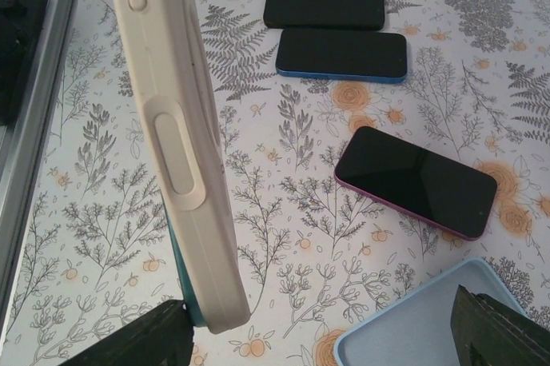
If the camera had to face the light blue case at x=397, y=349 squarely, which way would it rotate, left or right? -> Right.
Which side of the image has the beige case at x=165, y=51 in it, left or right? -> Left.
